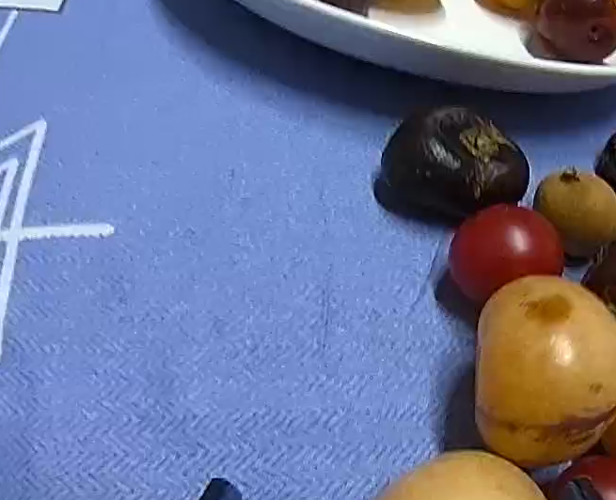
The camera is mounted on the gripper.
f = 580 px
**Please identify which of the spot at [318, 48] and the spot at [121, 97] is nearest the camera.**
spot at [121, 97]

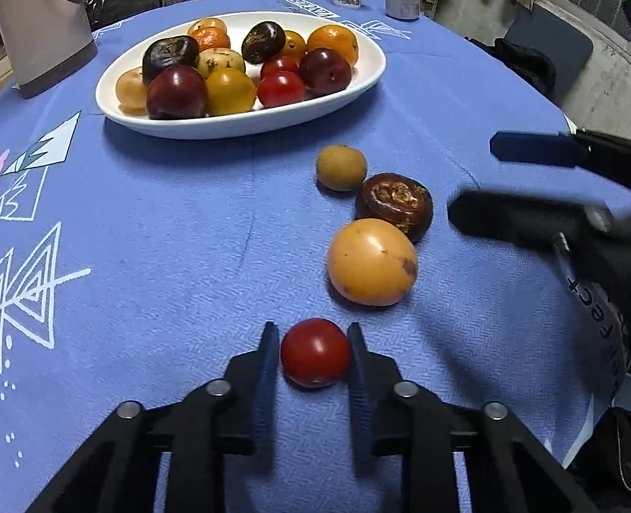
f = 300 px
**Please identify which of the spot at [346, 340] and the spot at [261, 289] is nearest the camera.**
spot at [346, 340]

